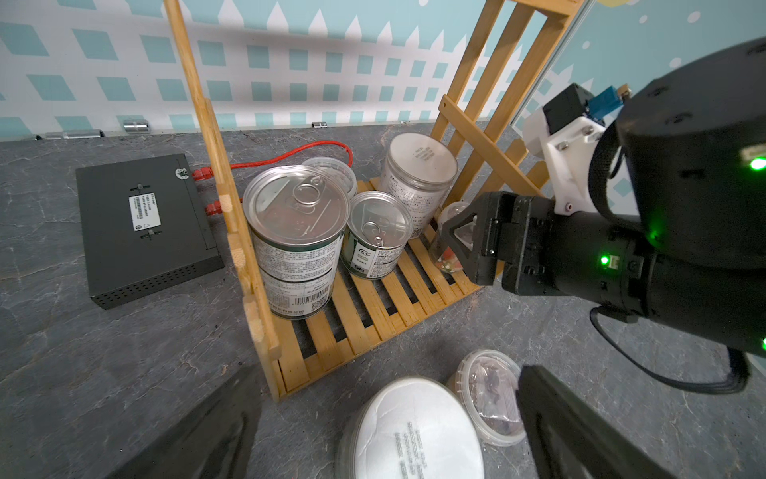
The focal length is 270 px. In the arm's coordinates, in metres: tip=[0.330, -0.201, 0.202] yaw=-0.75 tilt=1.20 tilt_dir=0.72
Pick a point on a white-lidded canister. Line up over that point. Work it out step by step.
White-lidded canister: at (411, 434)
Spot straight below the gripper: (334, 440)
Error right in the picture ≈ 0.039 m
Error up in the picture ≈ -0.005 m, after correcting for the viewing angle (in raw pixels, the point is above the landing spot)
Picture right, in the arm's axes = (cos(yaw), sin(yaw)) = (cos(-0.75), sin(-0.75)) = (0.732, -0.682)
Picture up, in the arm's axes = (-sin(yaw), cos(yaw)) = (0.682, 0.732)
Move = error right × picture right + error up × picture up = 0.039 × (0.732, -0.682) + (-0.005) × (0.682, 0.732) = (0.025, -0.030) m
Target = tip + move = (0.330, -0.201) + (0.025, -0.030) = (0.355, -0.231) m
Length of the move = √(0.025² + (-0.030)²) = 0.039 m
Lined up before moving (within 0.02 m)? 0.039 ≥ 0.02, so no
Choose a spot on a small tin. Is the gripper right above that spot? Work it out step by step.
Small tin: at (379, 230)
Spot straight below the gripper: (334, 440)
Error right in the picture ≈ 0.019 m
Error up in the picture ≈ 0.161 m
Picture right, in the arm's axes = (cos(yaw), sin(yaw)) = (cos(-0.75), sin(-0.75)) = (0.732, -0.682)
Picture up, in the arm's axes = (-sin(yaw), cos(yaw)) = (0.682, 0.732)
Move = error right × picture right + error up × picture up = 0.019 × (0.732, -0.682) + 0.161 × (0.682, 0.732) = (0.124, 0.105) m
Target = tip + move = (0.330, -0.201) + (0.124, 0.105) = (0.454, -0.096) m
Length of the move = √(0.124² + 0.105²) = 0.162 m
Lined up (within 0.02 m)? 0.162 ≥ 0.02, so no
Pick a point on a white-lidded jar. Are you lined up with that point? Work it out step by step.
White-lidded jar: at (419, 175)
Spot straight below the gripper: (334, 440)
Error right in the picture ≈ 0.052 m
Error up in the picture ≈ 0.207 m
Picture right, in the arm's axes = (cos(yaw), sin(yaw)) = (cos(-0.75), sin(-0.75)) = (0.732, -0.682)
Picture up, in the arm's axes = (-sin(yaw), cos(yaw)) = (0.682, 0.732)
Move = error right × picture right + error up × picture up = 0.052 × (0.732, -0.682) + 0.207 × (0.682, 0.732) = (0.179, 0.116) m
Target = tip + move = (0.330, -0.201) + (0.179, 0.116) = (0.509, -0.085) m
Length of the move = √(0.179² + 0.116²) = 0.213 m
Lined up (within 0.02 m)? 0.213 ≥ 0.02, so no
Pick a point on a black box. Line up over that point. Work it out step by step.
Black box: at (147, 235)
Spot straight below the gripper: (334, 440)
Error right in the picture ≈ -0.208 m
Error up in the picture ≈ 0.150 m
Picture right, in the arm's axes = (cos(yaw), sin(yaw)) = (cos(-0.75), sin(-0.75)) = (0.732, -0.682)
Picture up, in the arm's axes = (-sin(yaw), cos(yaw)) = (0.682, 0.732)
Move = error right × picture right + error up × picture up = -0.208 × (0.732, -0.682) + 0.150 × (0.682, 0.732) = (-0.050, 0.252) m
Target = tip + move = (0.330, -0.201) + (-0.050, 0.252) = (0.280, 0.051) m
Length of the move = √((-0.050)² + 0.252²) = 0.257 m
Lined up before moving (within 0.02 m)? 0.257 ≥ 0.02, so no
